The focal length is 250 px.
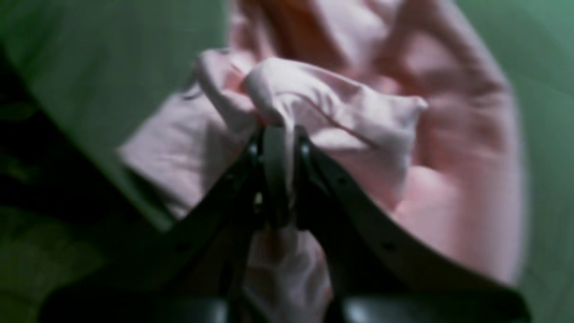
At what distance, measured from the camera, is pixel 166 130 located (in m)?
0.184

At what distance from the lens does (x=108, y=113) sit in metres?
0.224

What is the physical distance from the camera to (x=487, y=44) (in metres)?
0.230

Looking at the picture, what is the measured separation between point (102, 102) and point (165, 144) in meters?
0.100

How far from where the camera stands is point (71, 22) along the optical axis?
243 mm

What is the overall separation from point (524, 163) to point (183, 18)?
335 mm

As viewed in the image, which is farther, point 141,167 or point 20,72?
point 20,72

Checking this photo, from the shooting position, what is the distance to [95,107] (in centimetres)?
22.6

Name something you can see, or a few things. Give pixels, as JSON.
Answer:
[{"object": "t-shirt", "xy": [341, 111]}]

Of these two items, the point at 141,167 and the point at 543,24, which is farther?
the point at 543,24

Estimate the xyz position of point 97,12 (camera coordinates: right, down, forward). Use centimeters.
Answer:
(-19.1, -15.0, 24.4)

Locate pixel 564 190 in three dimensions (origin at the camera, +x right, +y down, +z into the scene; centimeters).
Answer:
(22.7, 2.4, 19.7)

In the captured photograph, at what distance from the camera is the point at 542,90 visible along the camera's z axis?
0.217 meters

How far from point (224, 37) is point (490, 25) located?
25.6cm

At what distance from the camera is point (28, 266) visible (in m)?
1.005

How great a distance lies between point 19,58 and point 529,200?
48.3 centimetres

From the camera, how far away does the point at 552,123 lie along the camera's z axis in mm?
210
